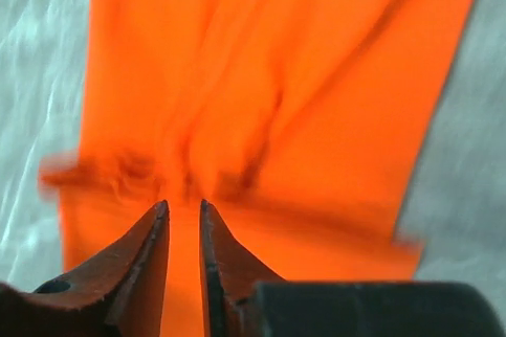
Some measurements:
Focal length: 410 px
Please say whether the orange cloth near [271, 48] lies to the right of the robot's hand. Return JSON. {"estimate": true}
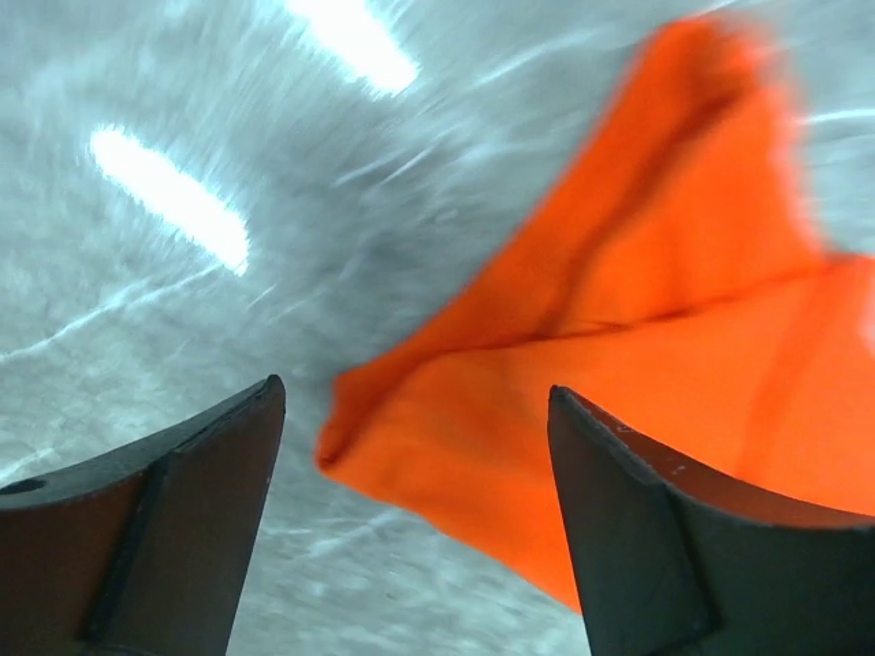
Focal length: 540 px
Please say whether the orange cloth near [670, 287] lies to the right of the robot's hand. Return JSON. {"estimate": true}
